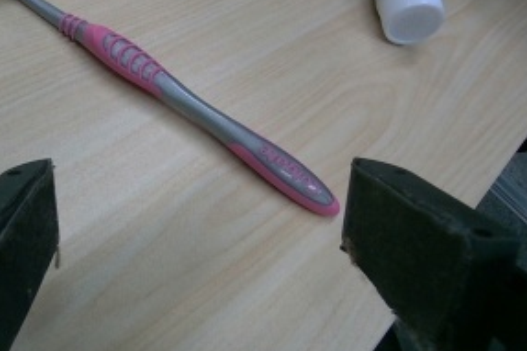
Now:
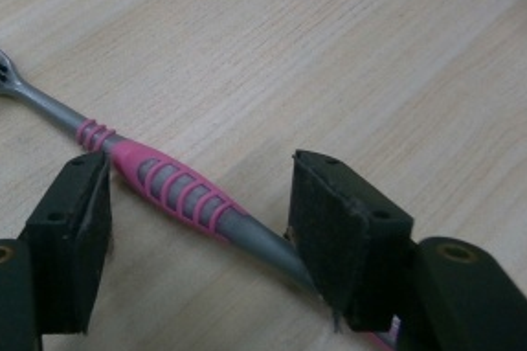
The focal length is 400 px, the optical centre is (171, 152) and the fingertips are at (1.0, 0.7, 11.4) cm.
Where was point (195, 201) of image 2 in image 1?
[139, 63]
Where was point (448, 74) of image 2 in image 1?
[306, 38]
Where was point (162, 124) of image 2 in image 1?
[119, 31]
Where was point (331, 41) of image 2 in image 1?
[234, 7]
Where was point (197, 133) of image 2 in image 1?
[145, 40]
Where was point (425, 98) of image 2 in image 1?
[291, 48]
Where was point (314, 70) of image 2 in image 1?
[223, 21]
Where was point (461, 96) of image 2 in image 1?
[313, 51]
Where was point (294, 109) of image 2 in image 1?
[209, 38]
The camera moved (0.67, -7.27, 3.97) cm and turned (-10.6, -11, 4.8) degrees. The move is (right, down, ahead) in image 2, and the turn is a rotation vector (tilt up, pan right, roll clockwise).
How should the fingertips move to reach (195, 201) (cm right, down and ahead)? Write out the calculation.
Same point in image 1: (139, 63)
Lens distortion: small
Without the rotation = (139, 63) rotated by (10.6, 11, -4.8) degrees = (206, -19)
Parallax in y = -19 - 201 = -220 px
Pixels from centre = -19 - 152 = -171 px
Depth = (focal length * move down - pixels from centre * move ahead) / parallax = (400 * (-7.27) - (-171) * 3.97) / (-220) = (-2908 - (-678.87)) / (-220) = -2229.13 / (-220) = 10.1 cm
Right of the camera = (x - centre x) * depth / focal length = (195 - 171) * 10.1 / 400 = 0.6 cm
Down from the camera = (y - centre y) * depth / focal length = (201 - 152) * 10.1 / 400 = 1.2 cm
From the fingertips = (right, down, depth) - fingertips = (0.6, 1.2, 10.1) - (1.0, 0.7, 11.4) = (-0.4, 0.5, -1.3) cm
Would the fingertips close on that exact spot? yes
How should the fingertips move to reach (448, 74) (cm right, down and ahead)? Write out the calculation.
Same point in image 1: (306, 38)
Lens distortion: small
Without the rotation = (306, 38) rotated by (10.6, 11, -4.8) degrees = (399, -80)
Parallax in y = -80 - 74 = -154 px
Pixels from centre = -80 - 152 = -232 px
Depth = (focal length * move down - pixels from centre * move ahead) / parallax = (400 * (-7.27) - (-232) * 3.97) / (-154) = (-2908 - (-921.04)) / (-154) = -1986.96 / (-154) = 12.9 cm
Right of the camera ≈ 9.1 cm
Down from the camera ≈ -2.6 cm
From the fingertips = (right, down, depth) - fingertips = (9.1, -2.6, 12.9) - (1.0, 0.7, 11.4) = (8.1, -3.3, 1.5) cm
Would the fingertips close on that exact spot? no
